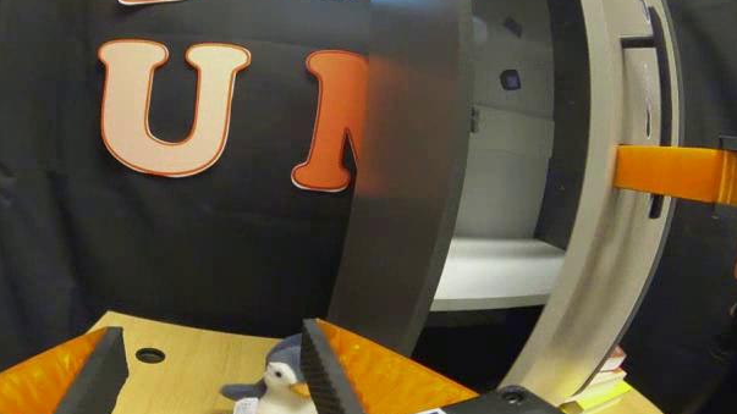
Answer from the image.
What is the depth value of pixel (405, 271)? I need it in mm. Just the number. 403
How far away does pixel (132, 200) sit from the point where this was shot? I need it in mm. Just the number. 709
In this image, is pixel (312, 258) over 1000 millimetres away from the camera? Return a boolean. false
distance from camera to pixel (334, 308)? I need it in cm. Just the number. 65.6
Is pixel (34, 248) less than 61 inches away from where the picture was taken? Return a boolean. true
